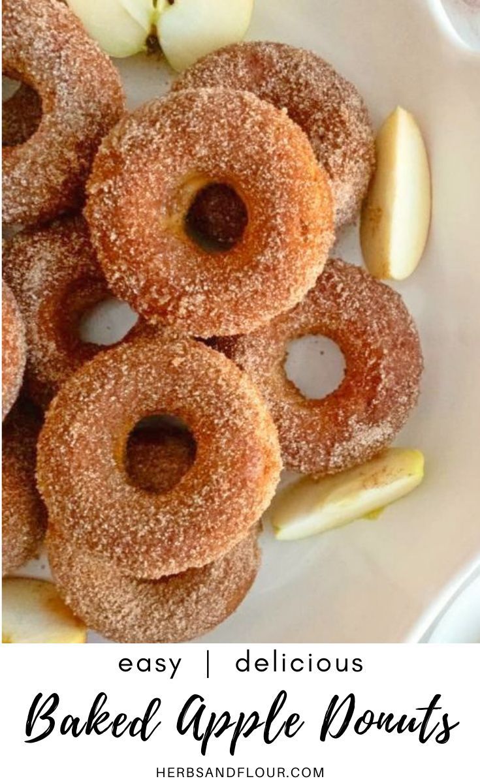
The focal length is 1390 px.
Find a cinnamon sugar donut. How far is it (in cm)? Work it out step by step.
Pixel: (168, 192)
Opposite edges: (132, 113), (285, 308)
Apparent size = √((285 - 132)² + (308 - 113)²) = 248 px
Actual size ≈ 8.0 cm
Depth = focal length × actual size / apparent size = 1390 × 8.0 / 248 = 44.8 cm
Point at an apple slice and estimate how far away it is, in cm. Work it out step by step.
Pixel: (398, 200)
Opposite edges: (390, 278), (404, 109)
Apparent size = √((404 - 390)² + (278 - 109)²) = 170 px
Actual size ≈ 6.0 cm
Depth = focal length × actual size / apparent size = 1390 × 6.0 / 170 = 49.1 cm
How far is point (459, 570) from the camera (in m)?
0.47
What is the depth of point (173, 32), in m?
0.49
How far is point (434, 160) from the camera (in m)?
0.49
